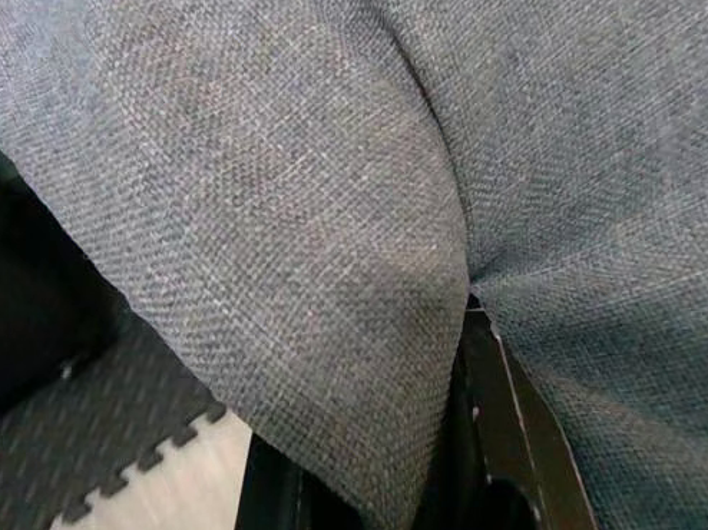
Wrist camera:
If you stretched a string from pixel column 364, row 457 straight to pixel column 290, row 209, how long would it be, in cm? 2.8 centimetres
Estimate the camera's range to pixel column 433, row 295. Answer in cm. 6.9 centimetres
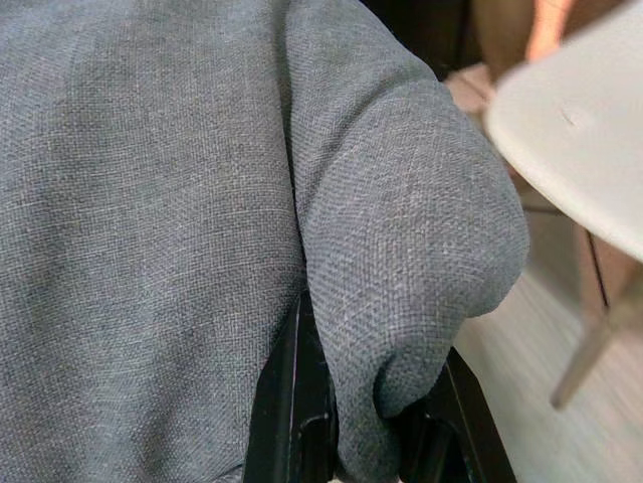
If you stretched a string from pixel column 289, row 92 straight to pixel column 147, row 373, how long would it be, in cm? 8.3 centimetres
Estimate the camera's range to pixel column 499, row 118. Answer in cm. 54.6 centimetres
